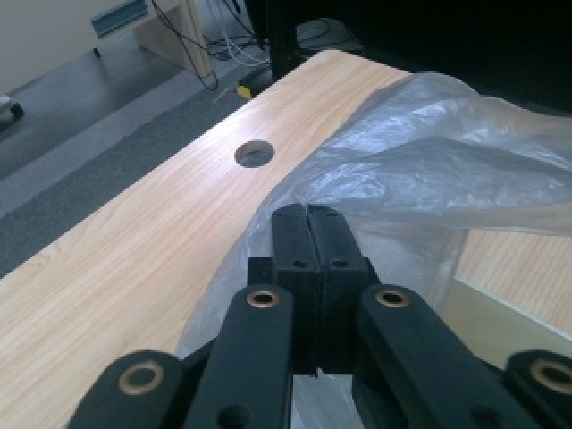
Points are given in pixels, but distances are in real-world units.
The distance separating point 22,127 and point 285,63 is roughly 115.3 cm.
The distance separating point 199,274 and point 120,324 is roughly 8.4 cm.
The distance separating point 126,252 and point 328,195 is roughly 32.7 cm.
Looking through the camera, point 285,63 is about 151.4 cm away.
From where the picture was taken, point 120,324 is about 34.9 cm away.
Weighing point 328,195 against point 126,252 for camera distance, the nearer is point 328,195.
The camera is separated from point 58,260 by 40.2 cm.
